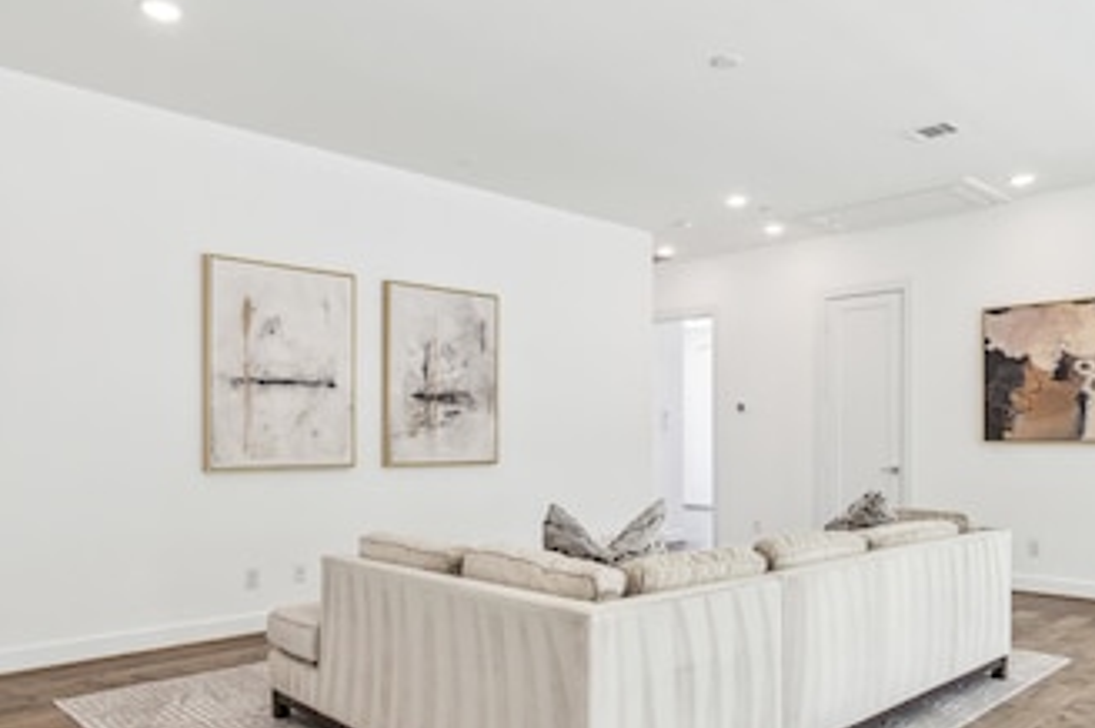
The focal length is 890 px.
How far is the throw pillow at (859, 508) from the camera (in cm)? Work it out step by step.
Endpoints: (825, 524), (891, 505)
True size ~ 29.9 cm
Size in the image = sqrt((891 - 825)**2 + (524 - 505)**2) = 69 px
Distance = focal length * true size / size in the image = 890 * 29.9 / 69 = 385.7 cm
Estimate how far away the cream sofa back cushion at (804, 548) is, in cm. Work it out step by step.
Endpoints: (761, 556), (865, 538)
True size ~ 37.5 cm
Size in the image = sqrt((865 - 761)**2 + (556 - 538)**2) = 106 px
Distance = focal length * true size / size in the image = 890 * 37.5 / 106 = 314.9 cm
